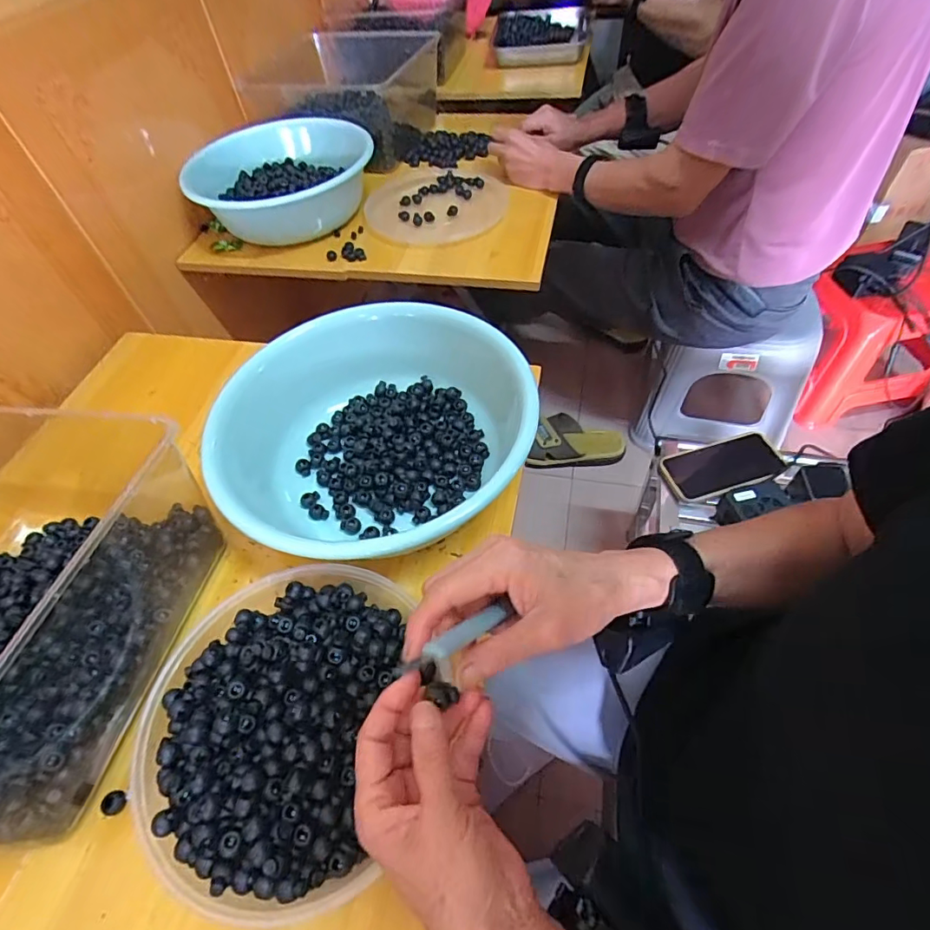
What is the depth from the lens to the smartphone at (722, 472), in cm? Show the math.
Edges: (665, 484), (777, 453)
True span across the view ≈ 16.6 cm
Span in pixels = √((777 - 665)² + (484 - 453)²) = 116 px
Focal length ≈ 510 px
Depth = focal length · true span / span in pixels = 510 · 16.6 / 116 = 73.0 cm
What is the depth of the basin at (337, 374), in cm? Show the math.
Edges: (202, 429), (538, 427)
True span across the view ≈ 33.7 cm
Span in pixels = √((538 - 202)² + (429 - 427)²) = 336 px
Depth = focal length · true span / span in pixels = 510 · 33.7 / 336 = 51.2 cm
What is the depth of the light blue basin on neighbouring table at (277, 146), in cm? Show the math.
Edges: (180, 189), (373, 151)
True span across the view ≈ 32.8 cm
Span in pixels = √((373 - 180)² + (189 - 151)²) = 197 px
Depth = focal length · true span / span in pixels = 510 · 32.8 / 197 = 84.9 cm
